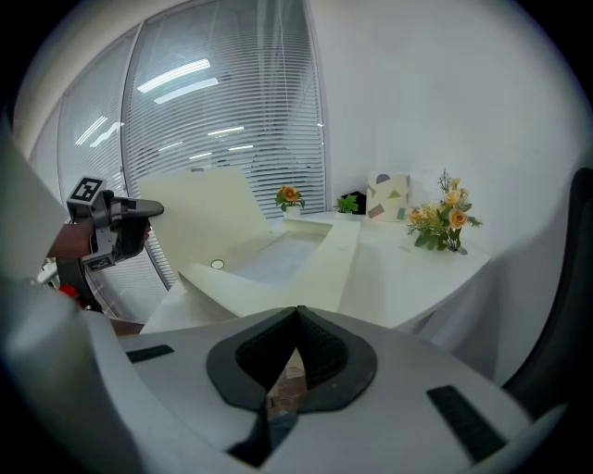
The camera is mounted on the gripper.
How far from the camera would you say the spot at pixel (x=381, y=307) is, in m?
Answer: 0.167
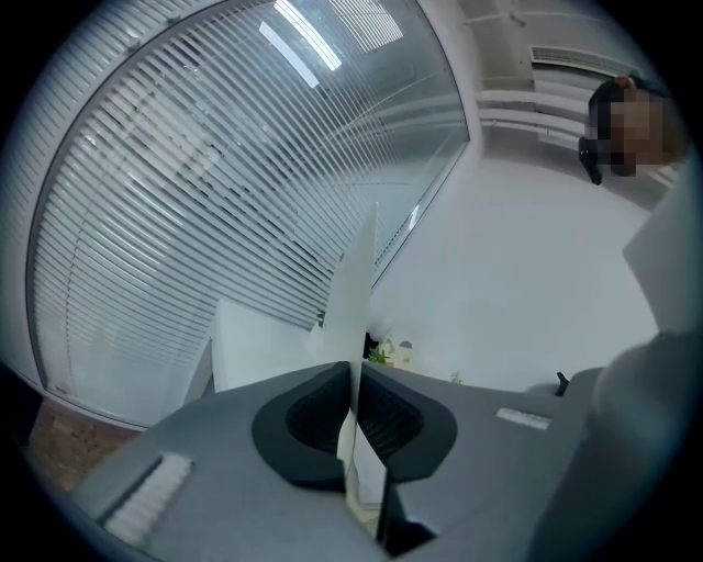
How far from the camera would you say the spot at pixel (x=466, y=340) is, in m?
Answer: 0.661
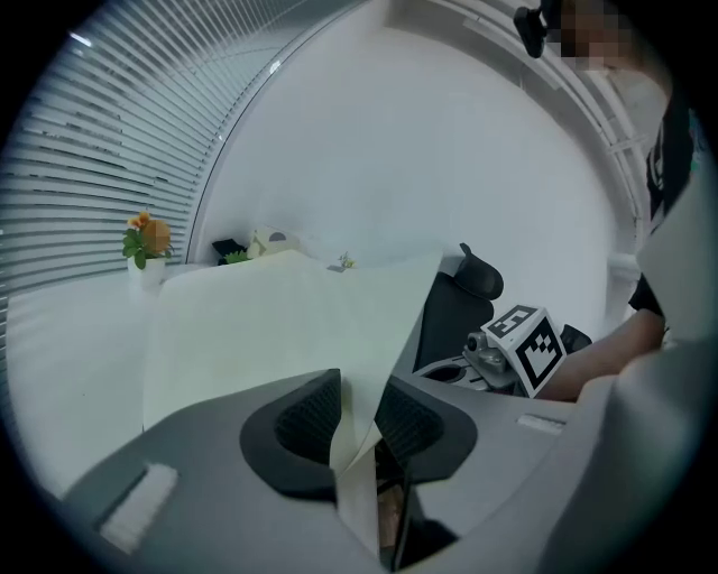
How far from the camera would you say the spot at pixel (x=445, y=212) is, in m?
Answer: 0.636
